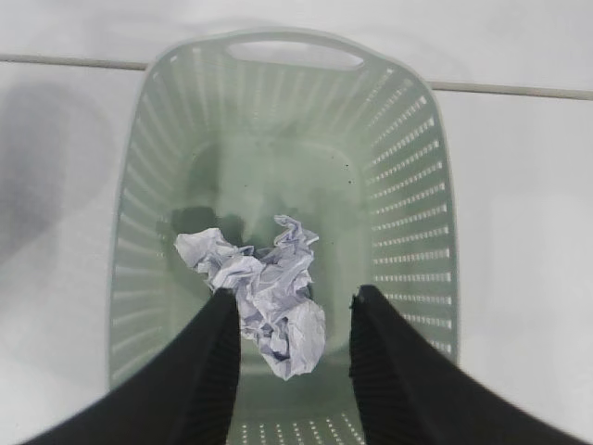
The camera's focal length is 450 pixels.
depth at the point at (x=348, y=273) (centimeters):
30.6
the point at (x=326, y=151) depth from viewpoint (centimeters):
31.8
real distance the point at (x=314, y=231) to the point at (x=490, y=261) (centimeters):
12.9
